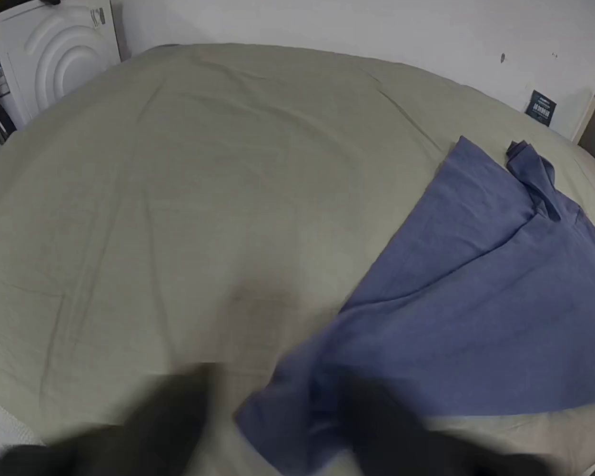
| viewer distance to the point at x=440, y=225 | 23.9 centimetres |
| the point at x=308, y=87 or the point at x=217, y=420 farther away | the point at x=308, y=87 |
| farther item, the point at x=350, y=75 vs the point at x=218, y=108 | the point at x=350, y=75 |
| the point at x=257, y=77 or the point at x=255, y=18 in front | the point at x=257, y=77 |
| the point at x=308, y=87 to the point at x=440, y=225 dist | 35.7 centimetres |
